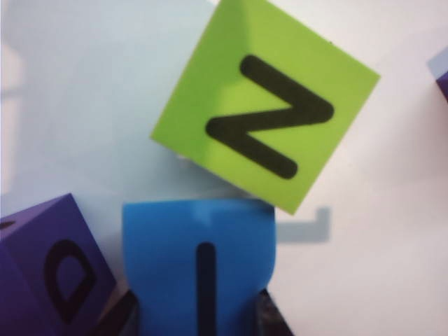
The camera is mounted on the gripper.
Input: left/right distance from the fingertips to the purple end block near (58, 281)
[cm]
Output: 5.0 centimeters left
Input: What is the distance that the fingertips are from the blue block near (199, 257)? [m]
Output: about 0.011 meters
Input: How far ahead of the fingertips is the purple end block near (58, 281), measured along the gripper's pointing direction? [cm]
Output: about 1.3 centimeters
